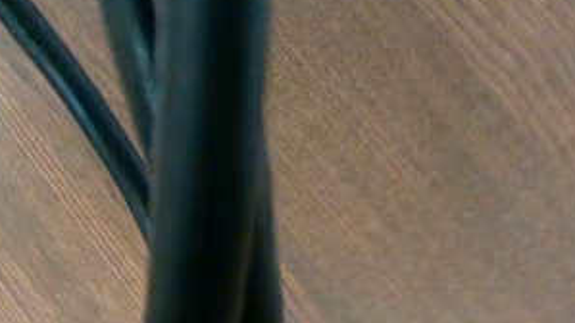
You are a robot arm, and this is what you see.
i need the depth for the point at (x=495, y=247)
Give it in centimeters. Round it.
30
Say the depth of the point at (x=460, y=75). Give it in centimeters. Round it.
30
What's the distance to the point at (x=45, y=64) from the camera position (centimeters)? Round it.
28
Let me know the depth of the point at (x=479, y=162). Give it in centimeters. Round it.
30
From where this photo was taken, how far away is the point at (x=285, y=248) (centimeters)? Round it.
29
